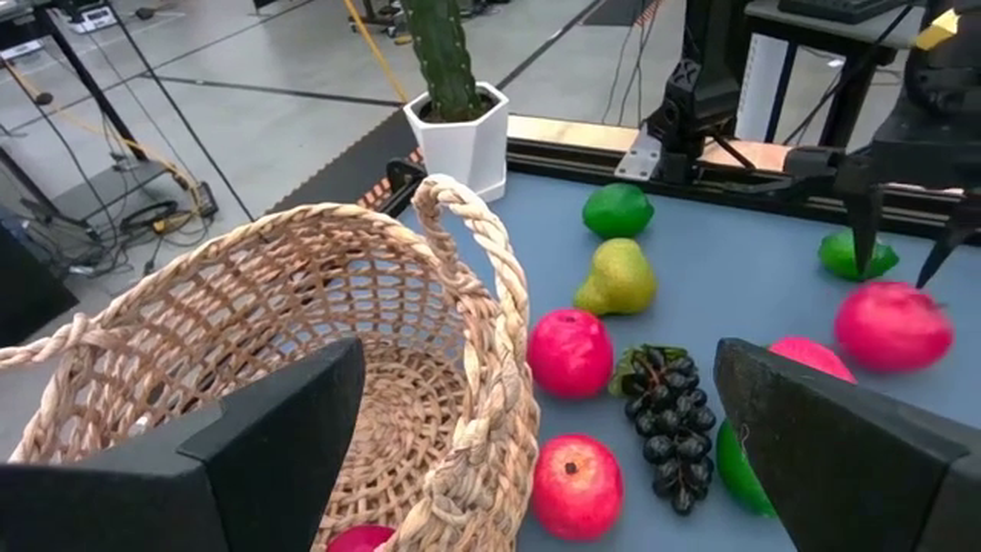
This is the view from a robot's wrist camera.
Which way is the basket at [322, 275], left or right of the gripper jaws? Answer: left
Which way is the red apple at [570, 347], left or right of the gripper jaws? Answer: right
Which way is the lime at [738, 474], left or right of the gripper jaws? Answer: right
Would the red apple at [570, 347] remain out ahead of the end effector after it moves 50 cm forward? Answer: No.
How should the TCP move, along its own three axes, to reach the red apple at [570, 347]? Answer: Right by 5.8 cm, down by 15.4 cm, forward by 30.4 cm.
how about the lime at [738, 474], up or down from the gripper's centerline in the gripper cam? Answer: down
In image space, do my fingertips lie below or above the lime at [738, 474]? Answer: Above.
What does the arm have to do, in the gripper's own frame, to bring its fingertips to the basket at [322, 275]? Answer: Left by 16.7 cm, down by 9.3 cm, forward by 32.5 cm.
